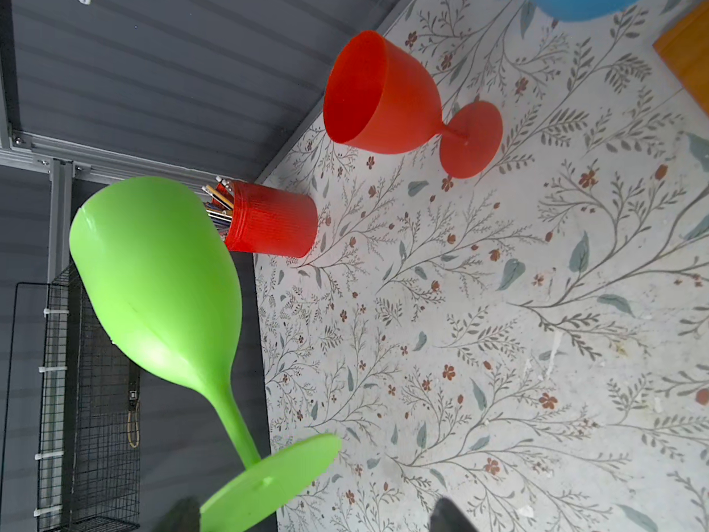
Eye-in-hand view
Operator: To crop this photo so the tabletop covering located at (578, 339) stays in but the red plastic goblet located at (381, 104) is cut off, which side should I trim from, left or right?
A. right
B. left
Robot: B.
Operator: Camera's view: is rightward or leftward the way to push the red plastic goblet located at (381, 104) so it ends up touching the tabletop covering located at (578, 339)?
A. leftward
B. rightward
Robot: B.
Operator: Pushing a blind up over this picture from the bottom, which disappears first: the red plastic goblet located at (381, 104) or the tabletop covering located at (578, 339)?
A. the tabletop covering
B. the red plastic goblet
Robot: A.
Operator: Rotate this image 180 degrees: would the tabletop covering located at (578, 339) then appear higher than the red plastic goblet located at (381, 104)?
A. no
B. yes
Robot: B.
